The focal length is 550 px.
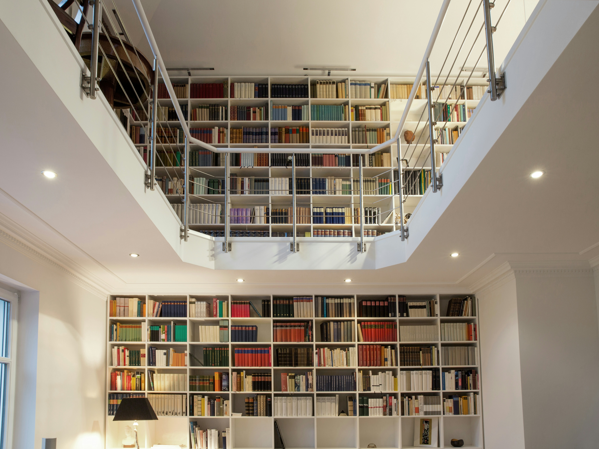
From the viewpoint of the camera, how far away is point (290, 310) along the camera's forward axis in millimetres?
5968

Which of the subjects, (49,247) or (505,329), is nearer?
(49,247)

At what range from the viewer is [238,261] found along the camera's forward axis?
4.96 metres

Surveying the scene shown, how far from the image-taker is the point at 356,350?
232 inches

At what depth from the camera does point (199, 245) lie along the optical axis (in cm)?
481

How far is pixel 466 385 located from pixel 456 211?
10.2 feet

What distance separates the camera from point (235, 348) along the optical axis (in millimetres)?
6003

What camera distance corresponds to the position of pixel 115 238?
4.03 metres

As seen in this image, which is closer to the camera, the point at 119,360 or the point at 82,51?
the point at 82,51

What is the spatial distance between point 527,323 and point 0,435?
14.6 feet

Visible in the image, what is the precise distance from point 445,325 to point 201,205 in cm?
300

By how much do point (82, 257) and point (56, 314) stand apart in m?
0.54

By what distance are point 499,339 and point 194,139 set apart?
349 cm

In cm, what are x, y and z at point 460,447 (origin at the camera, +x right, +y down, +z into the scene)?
(169, 235, 576)

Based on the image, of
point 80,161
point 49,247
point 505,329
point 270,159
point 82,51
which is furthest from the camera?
point 270,159

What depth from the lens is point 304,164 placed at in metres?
6.20

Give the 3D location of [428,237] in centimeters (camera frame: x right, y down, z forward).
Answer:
(96, 10, 408)

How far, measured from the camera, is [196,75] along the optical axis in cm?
652

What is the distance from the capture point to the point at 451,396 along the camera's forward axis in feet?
19.6

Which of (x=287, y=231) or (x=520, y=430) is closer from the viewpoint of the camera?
(x=520, y=430)

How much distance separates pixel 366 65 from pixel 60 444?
501cm

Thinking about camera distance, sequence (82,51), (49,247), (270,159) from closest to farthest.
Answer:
1. (82,51)
2. (49,247)
3. (270,159)

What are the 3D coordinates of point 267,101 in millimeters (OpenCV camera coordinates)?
(-375, -1448, 6435)
